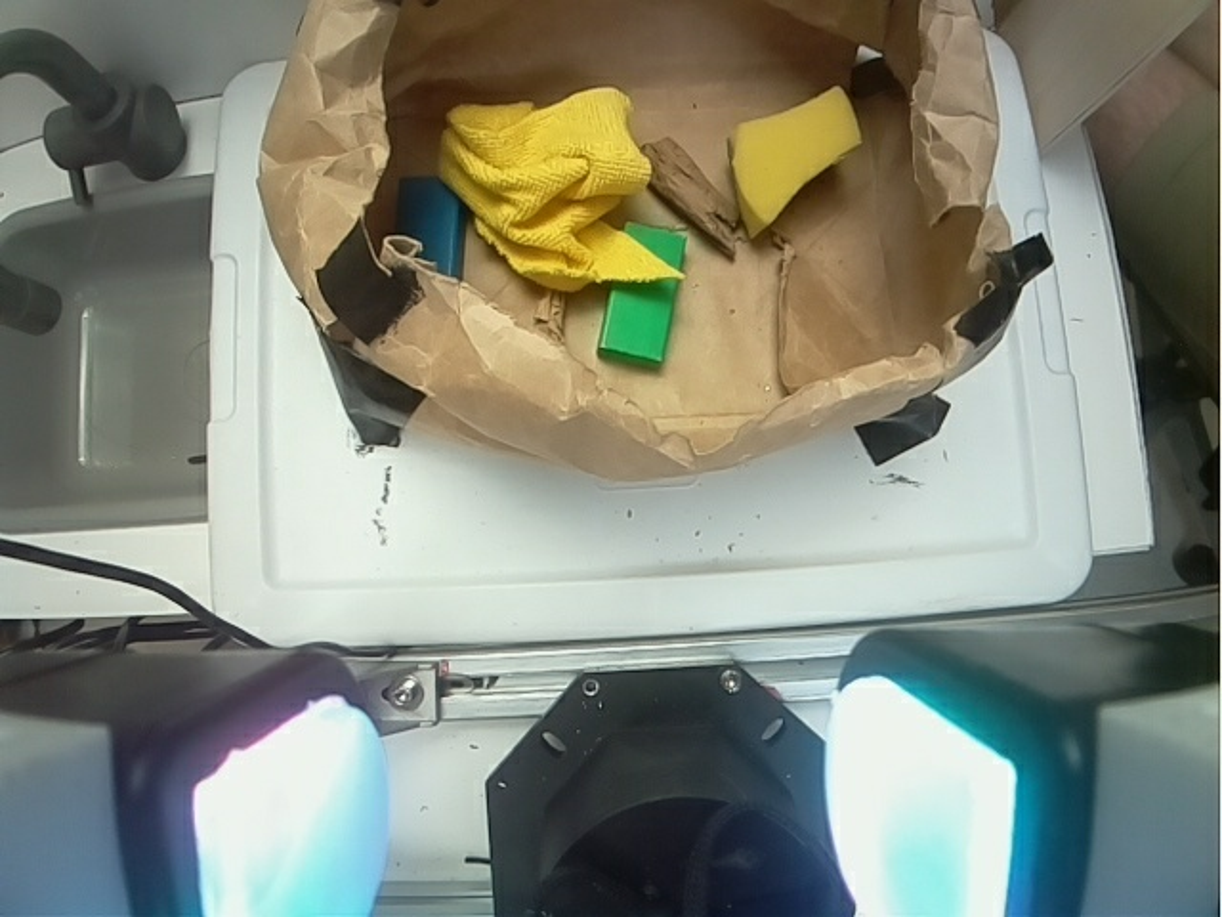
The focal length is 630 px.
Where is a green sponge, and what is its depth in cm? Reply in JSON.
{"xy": [638, 314], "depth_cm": 28.0}
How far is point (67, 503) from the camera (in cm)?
33.7
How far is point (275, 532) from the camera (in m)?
0.294
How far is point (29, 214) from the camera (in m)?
0.330
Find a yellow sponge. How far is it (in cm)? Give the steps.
Location: (778, 151)
Edge pixels: (738, 189), (845, 94)
Size in the image = sqrt((845 - 738)^2 + (189 - 94)^2) = 143 px
True size: about 5.9 cm
Distance = focal length * true size / size in the image = 630 * 5.9 / 143 = 26.0 cm
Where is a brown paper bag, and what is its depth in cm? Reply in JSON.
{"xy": [804, 335], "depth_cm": 28.3}
